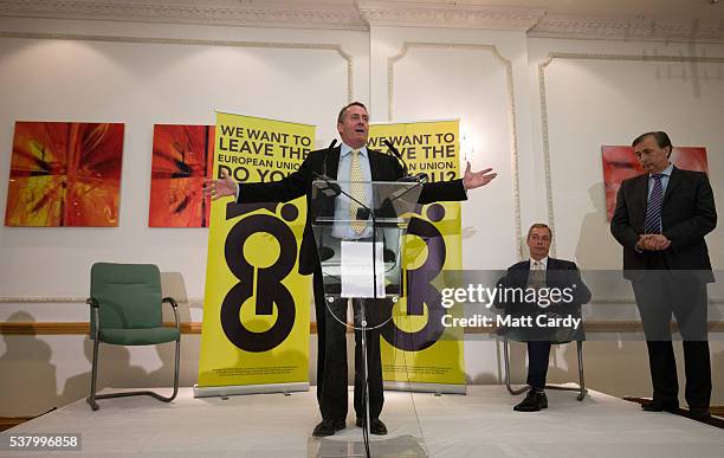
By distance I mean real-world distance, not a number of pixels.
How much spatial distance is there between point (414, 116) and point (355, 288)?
10.8ft

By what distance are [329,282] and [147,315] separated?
8.42 feet

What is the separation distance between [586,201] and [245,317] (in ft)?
11.2

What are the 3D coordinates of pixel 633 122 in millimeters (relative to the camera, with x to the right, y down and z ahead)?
(2759, -1082, 5078)

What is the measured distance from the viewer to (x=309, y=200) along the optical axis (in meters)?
2.67

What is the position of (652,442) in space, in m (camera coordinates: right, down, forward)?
(1.48, 1.08, 2.54)

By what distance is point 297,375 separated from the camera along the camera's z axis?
3.92 m

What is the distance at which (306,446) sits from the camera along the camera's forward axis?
242 cm

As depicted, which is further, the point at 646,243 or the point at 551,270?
the point at 551,270

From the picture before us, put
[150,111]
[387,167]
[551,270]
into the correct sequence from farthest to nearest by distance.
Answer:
[150,111]
[551,270]
[387,167]

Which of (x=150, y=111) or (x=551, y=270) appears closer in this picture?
(x=551, y=270)

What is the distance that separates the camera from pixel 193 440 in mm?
2533

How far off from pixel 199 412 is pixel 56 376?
189cm

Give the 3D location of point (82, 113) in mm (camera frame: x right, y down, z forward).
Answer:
(-2603, -1079, 4648)

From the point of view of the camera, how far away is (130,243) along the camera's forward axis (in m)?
4.50

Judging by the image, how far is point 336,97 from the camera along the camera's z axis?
487 centimetres

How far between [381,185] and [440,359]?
2.43 meters

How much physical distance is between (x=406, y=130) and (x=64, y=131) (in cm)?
311

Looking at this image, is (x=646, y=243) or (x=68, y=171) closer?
(x=646, y=243)

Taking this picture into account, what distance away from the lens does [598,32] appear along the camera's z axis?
523 cm

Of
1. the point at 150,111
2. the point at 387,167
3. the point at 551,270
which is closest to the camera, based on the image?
the point at 387,167

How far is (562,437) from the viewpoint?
2.62 meters

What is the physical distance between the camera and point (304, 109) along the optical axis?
4.83 m
